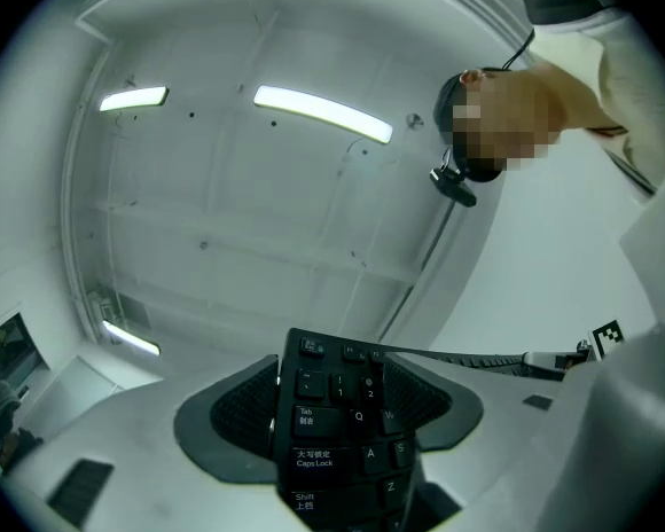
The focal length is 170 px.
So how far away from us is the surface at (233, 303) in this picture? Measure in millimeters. 2328 mm from the camera.
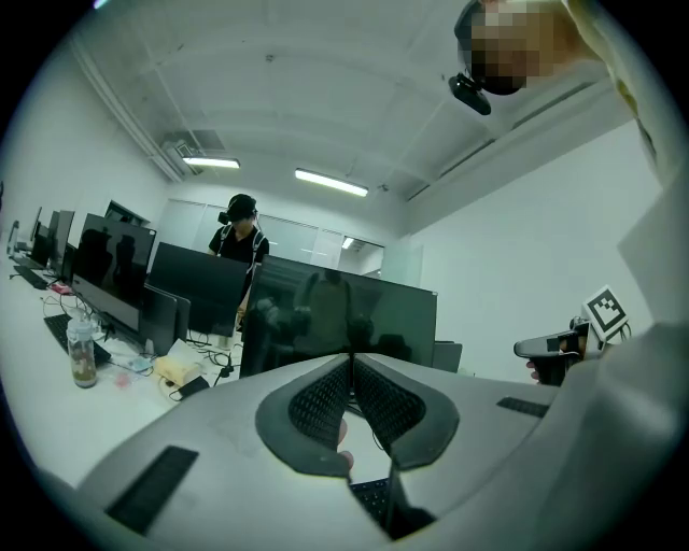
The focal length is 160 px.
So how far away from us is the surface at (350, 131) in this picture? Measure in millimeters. 2054 mm from the camera.
